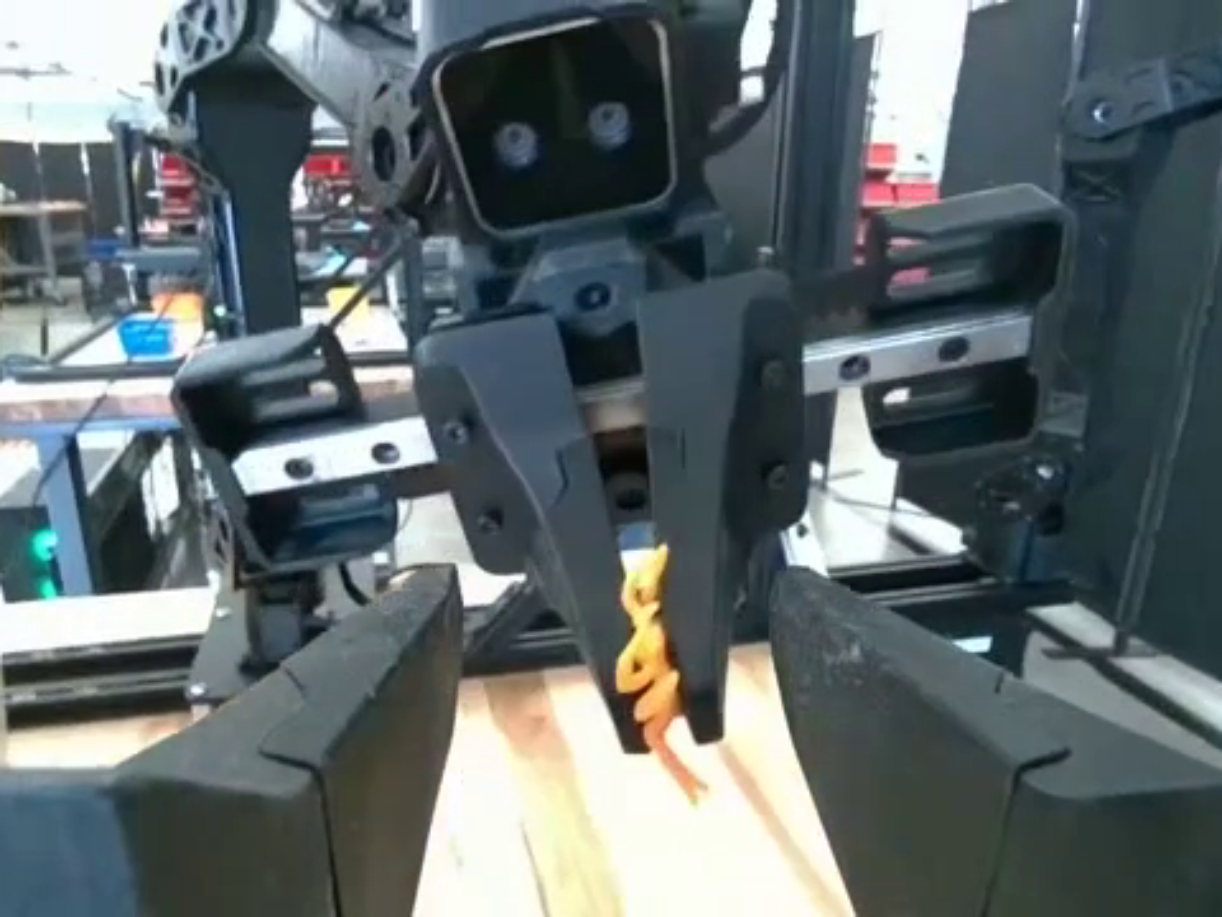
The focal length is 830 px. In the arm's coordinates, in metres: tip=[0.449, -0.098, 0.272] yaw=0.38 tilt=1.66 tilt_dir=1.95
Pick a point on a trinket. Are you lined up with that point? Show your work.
Trinket: at (653, 668)
Where the gripper would land, going straight down: (625, 700)
Error right in the image ≈ 0.004 m
Error up in the image ≈ 0.005 m
Image right, in the arm's axes = (cos(yaw), sin(yaw)) = (cos(0.38), sin(0.38)) = (0.929, 0.371)
Image up, in the arm's axes = (-sin(yaw), cos(yaw)) = (-0.371, 0.929)
Move = error right × image right + error up × image up = 0.004 × (0.929, 0.371) + 0.005 × (-0.371, 0.929) = (0.002, 0.006) m
New position = tip + move = (0.449, -0.098) + (0.002, 0.006) = (0.451, -0.092) m
Length of the move = √(0.002² + 0.006²) = 0.006 m
Lined up (within 0.02 m)? 0.006 < 0.02, so yes
